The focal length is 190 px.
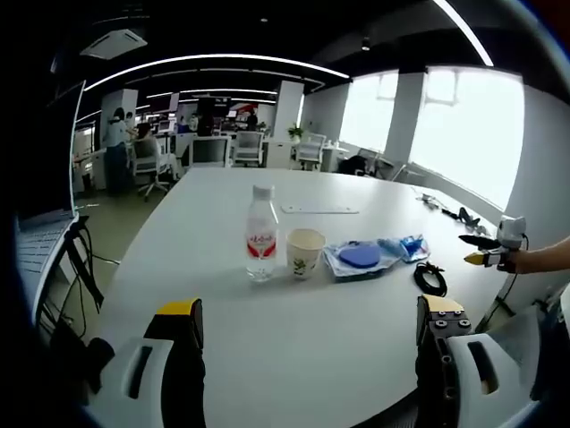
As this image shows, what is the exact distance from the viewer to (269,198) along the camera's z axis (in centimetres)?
27.8

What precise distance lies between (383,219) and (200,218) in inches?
25.16

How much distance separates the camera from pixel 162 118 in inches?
100.11

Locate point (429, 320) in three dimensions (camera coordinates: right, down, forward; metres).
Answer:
(0.071, 0.053, 0.062)

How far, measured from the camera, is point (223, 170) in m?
1.009

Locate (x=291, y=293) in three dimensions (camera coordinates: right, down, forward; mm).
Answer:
(9, 141, 318)

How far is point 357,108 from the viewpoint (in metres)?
3.659

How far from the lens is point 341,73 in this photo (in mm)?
3484

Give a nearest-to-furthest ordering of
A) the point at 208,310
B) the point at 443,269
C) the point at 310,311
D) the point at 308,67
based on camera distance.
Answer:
1. the point at 208,310
2. the point at 310,311
3. the point at 443,269
4. the point at 308,67

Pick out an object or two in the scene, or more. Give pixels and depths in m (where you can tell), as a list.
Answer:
- flat white strip (319, 210): 0.659 m
- paper cup (304, 252): 0.313 m
- white table (223, 339): 0.217 m
- water bottle (261, 243)
- monitor (53, 152)
- clear bag (360, 258)

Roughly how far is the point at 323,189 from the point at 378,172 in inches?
92.58

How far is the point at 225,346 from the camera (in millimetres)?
209

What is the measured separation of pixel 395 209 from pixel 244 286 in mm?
755

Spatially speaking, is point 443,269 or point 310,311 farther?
point 443,269

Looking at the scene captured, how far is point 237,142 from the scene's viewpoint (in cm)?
292.1

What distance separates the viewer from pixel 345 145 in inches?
157.50

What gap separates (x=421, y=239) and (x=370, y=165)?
8.567ft

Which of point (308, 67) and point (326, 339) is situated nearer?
point (326, 339)
